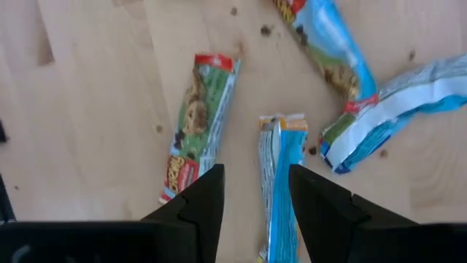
Question: If the tan bar seen at column 194, row 128 is tapped gently on its left side as the camera sees it, so it shifts a bit, are the blue bar seen at column 281, row 175 and the tan bar seen at column 194, row 128 closer together or further apart afterwards?
Answer: closer together

Question: Taking horizontal pixel position as a number rising toward the right, does the blue bar seen at column 281, row 175 score lower than the tan bar seen at column 194, row 128?
Answer: no

Question: Measuring in pixels up from the bottom edge of the photo, is the blue bar seen at column 281, row 175 at a greater height than the tan bar seen at column 194, row 128?
Answer: no

